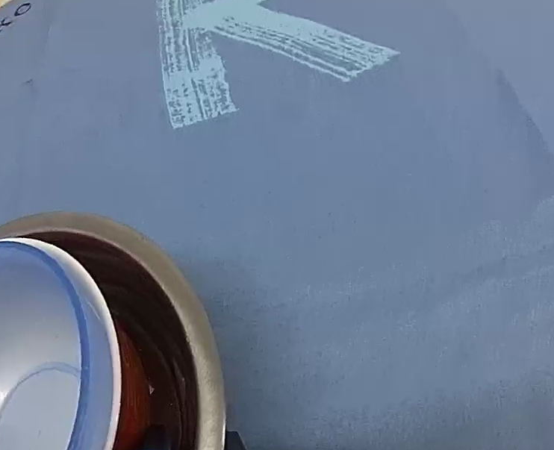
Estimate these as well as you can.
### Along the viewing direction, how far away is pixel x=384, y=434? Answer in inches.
6.6 inches

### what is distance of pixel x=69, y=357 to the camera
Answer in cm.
15.1 centimeters

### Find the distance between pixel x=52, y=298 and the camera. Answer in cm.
14.4 centimeters

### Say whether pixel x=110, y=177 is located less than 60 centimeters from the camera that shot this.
yes

